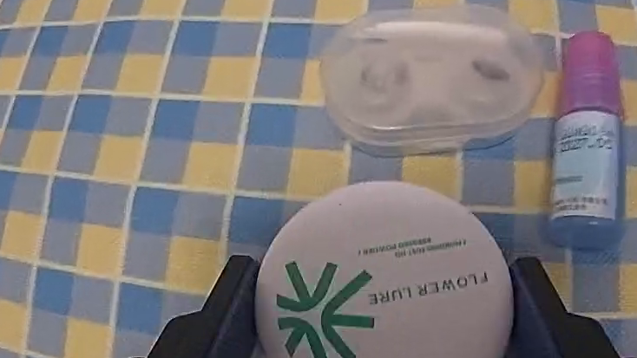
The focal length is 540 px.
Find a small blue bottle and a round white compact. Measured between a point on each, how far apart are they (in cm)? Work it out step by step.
Small blue bottle: pixel (588, 146), depth ≈ 11.1 cm
Round white compact: pixel (384, 328), depth ≈ 9.7 cm
Gap in the image plane ≈ 5.7 cm
Depth gap = 11.1 − 9.7 = 1.4 cm
Total distance = √(gap in the image plane² + depth gap²) = √(5.7² + 1.4²) = 5.9 cm
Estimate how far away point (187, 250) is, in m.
0.108
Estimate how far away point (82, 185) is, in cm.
11.4
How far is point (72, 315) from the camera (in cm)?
10.2
